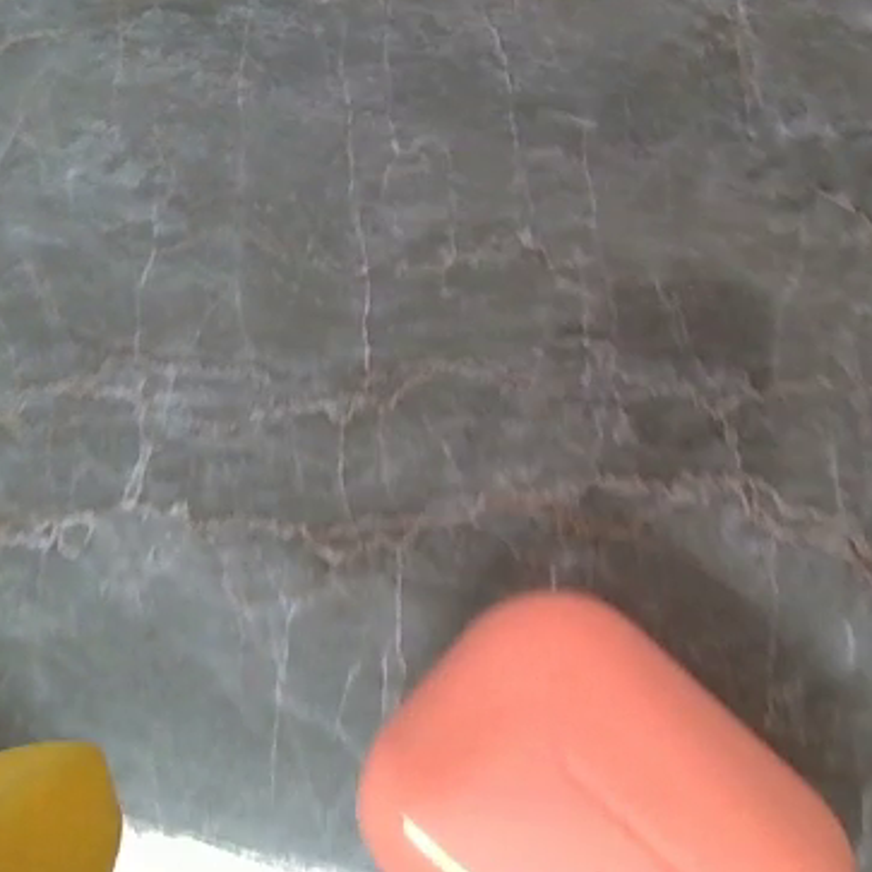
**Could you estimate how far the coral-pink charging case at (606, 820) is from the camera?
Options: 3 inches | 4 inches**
4 inches

